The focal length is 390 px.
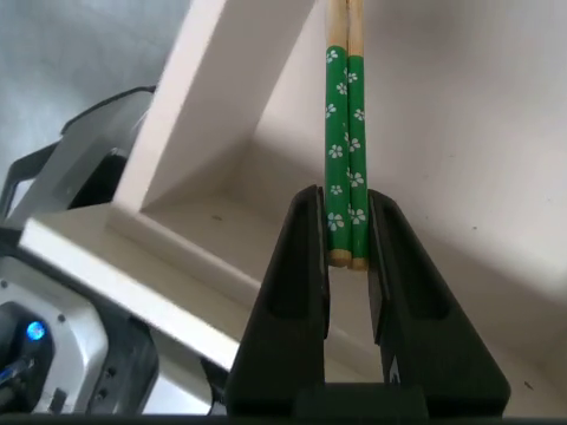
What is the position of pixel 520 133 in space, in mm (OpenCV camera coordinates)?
(192, -64, 296)

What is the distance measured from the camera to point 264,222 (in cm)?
34.5

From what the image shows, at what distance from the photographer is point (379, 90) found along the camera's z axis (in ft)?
1.053

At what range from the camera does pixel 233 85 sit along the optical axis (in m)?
0.277

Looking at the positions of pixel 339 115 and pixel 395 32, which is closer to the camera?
pixel 339 115

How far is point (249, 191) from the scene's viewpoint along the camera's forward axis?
1.195ft

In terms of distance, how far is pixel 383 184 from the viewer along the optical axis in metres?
0.336

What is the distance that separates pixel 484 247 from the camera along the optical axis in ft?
1.065

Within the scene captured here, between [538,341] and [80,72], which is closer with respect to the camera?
[538,341]

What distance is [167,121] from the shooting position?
0.773 ft

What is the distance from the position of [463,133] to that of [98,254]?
11.05 inches

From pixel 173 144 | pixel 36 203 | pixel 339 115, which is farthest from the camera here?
pixel 36 203

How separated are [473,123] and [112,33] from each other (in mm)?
713

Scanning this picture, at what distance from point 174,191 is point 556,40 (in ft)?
1.010

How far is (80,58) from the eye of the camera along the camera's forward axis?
784 millimetres

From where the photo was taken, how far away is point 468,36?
29.2cm

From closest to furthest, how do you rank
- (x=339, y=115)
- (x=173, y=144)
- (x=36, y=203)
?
(x=339, y=115), (x=173, y=144), (x=36, y=203)

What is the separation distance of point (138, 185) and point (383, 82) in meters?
0.209

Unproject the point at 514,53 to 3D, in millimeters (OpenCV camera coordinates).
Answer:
(180, -124, 285)

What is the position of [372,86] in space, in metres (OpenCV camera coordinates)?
(0.076, -0.107, 0.322)

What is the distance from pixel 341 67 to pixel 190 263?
0.515ft

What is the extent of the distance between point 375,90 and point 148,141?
189 millimetres

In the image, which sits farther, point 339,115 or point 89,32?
point 89,32
